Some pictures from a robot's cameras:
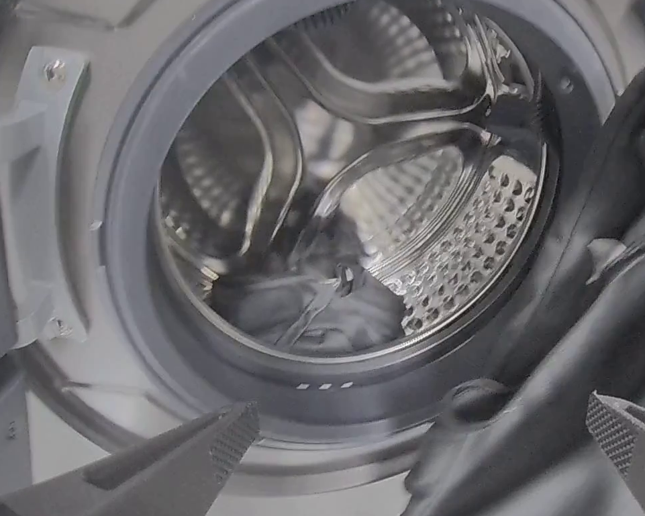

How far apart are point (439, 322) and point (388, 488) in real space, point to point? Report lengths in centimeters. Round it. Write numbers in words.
nineteen centimetres
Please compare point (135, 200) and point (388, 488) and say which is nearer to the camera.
point (135, 200)
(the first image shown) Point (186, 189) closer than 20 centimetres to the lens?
no
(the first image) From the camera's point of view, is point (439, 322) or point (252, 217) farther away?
point (252, 217)
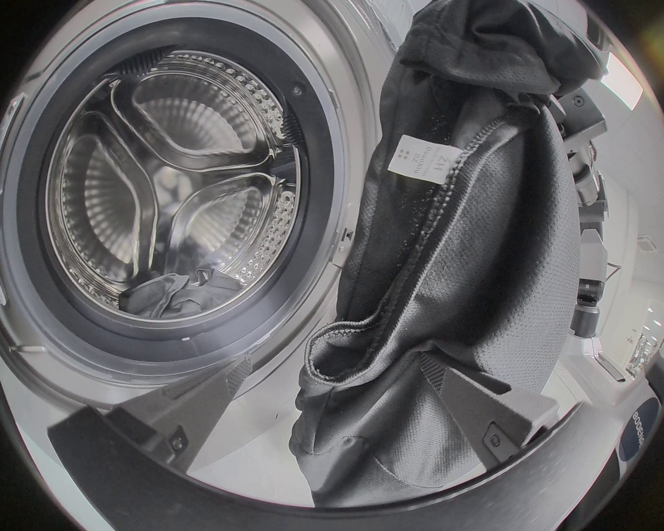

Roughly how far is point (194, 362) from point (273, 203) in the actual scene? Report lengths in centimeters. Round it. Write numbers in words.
forty centimetres
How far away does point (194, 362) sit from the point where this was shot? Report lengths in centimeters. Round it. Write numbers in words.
fourteen centimetres
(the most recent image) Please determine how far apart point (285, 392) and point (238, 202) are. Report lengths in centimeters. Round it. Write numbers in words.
forty-four centimetres
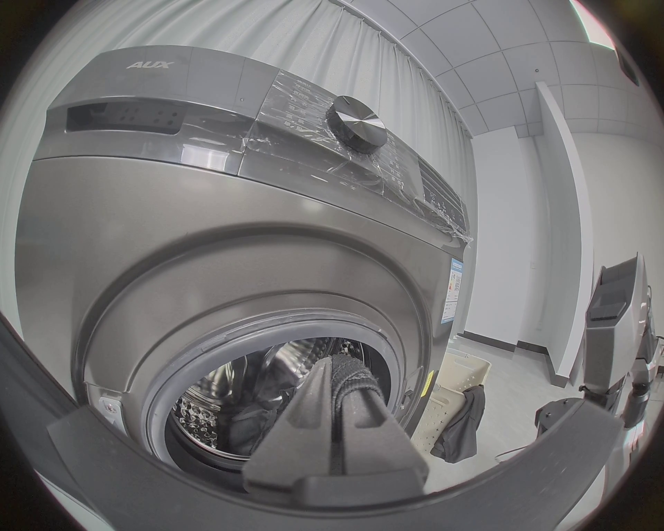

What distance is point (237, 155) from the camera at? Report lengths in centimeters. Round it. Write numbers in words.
ten centimetres
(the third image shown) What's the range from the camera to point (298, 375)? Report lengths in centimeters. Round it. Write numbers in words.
forty-nine centimetres
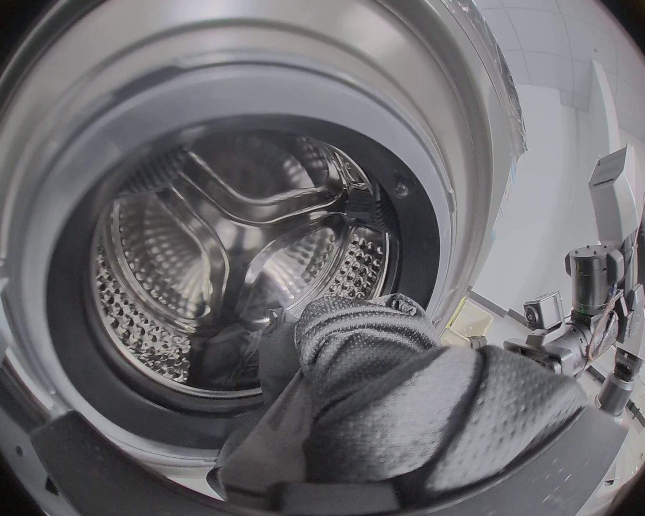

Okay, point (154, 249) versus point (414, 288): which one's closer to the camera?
point (414, 288)
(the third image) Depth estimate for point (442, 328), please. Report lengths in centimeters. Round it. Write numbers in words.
twenty-seven centimetres
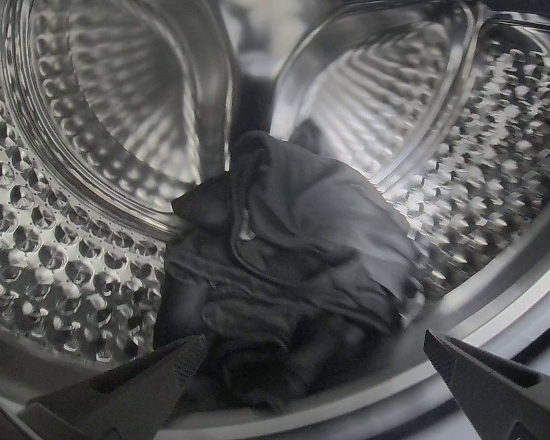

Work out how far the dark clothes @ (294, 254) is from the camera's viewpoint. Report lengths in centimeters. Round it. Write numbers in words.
fourteen centimetres
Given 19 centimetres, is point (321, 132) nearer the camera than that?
no
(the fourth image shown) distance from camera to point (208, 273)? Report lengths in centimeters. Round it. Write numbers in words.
thirty-three centimetres
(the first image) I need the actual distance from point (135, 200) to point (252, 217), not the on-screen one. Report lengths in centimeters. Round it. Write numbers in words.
thirty-four centimetres
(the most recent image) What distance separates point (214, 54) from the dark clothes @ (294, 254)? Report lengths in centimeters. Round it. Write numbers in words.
sixteen centimetres
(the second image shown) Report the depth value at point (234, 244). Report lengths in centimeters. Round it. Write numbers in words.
forty-three centimetres
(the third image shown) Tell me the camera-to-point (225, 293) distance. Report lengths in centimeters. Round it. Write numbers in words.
eleven centimetres
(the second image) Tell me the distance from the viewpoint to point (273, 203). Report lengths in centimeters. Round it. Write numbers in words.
forty-four centimetres
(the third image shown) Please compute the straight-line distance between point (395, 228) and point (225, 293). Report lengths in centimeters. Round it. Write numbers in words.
sixteen centimetres
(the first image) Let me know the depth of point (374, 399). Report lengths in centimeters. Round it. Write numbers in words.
twenty-nine centimetres
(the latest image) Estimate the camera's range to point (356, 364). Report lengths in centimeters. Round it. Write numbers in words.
ten centimetres
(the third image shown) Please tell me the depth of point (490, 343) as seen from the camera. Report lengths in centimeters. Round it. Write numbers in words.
one hundred sixty-five centimetres
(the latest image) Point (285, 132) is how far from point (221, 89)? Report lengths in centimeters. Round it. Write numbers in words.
seven centimetres
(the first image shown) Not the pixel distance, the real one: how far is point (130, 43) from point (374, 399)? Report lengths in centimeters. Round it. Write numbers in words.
twenty-nine centimetres
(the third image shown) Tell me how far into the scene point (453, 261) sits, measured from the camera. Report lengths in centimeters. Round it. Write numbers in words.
twenty-seven centimetres
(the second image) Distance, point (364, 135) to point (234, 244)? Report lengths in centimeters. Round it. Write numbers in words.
forty centimetres
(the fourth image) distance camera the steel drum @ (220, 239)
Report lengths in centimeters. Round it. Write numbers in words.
thirty-one centimetres
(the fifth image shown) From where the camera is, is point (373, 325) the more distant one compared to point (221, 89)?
no
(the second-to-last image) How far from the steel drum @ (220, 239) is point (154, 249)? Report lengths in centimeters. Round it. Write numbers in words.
thirteen centimetres
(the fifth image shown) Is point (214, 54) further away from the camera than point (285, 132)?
no
